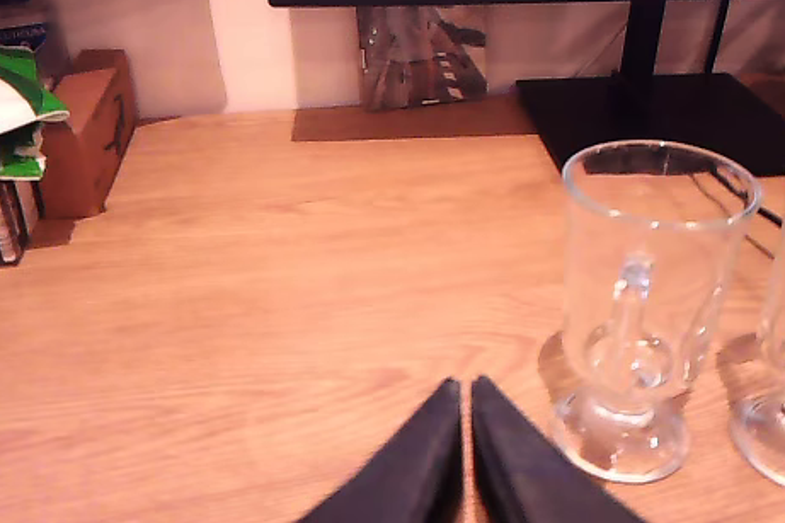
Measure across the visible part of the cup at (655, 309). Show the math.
Actual size ~ 12.4 cm
Opposite edges: (647, 481), (663, 142)
Size in the image = sqrt((663 - 647)**2 + (481 - 142)**2) = 339 px
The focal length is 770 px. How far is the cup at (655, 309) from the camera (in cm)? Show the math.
Distance from the camera = focal length * actual size / size in the image = 770 * 12.4 / 339 = 28.2 cm
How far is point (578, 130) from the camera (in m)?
0.55
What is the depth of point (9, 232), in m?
0.39
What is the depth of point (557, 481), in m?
0.09
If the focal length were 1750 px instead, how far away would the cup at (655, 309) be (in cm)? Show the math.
Distance from the camera = focal length * actual size / size in the image = 1750 * 12.4 / 339 = 64.0 cm
